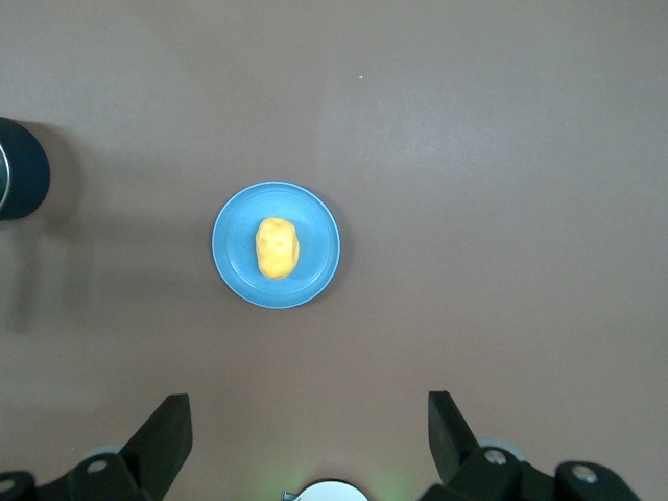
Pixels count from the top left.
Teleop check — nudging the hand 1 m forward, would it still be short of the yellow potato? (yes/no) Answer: no
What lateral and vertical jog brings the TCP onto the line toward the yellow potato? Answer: Shift 0.072 m left and 0.021 m up.
